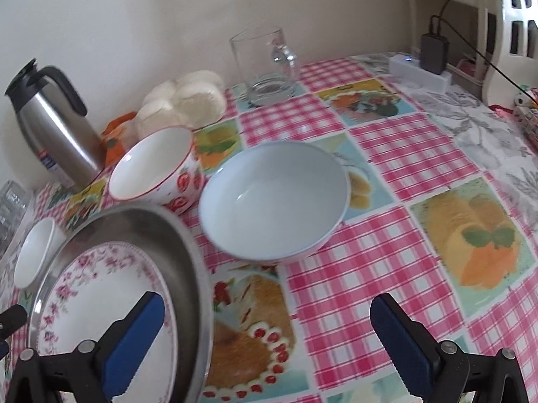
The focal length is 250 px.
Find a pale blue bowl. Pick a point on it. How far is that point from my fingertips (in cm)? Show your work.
Where the fingertips would meet: at (267, 289), depth ≈ 12.9 cm
Pale blue bowl: at (273, 199), depth ≈ 21.5 cm
Ahead = object depth − fingertip depth = 21.5 − 12.9 = 8.6 cm
Right of the fingertips ≈ 0.6 cm
Down from the fingertips ≈ -5.5 cm
Total distance = √(ahead² + right² + down²) = √(8.6² + 0.6² + (-5.5)²) = 10.2 cm
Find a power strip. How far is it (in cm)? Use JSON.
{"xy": [418, 70], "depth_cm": 30.2}
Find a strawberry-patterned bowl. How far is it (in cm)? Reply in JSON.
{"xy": [158, 166], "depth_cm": 28.9}
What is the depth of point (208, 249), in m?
0.235
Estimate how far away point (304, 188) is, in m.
0.208
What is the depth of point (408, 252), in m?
0.181
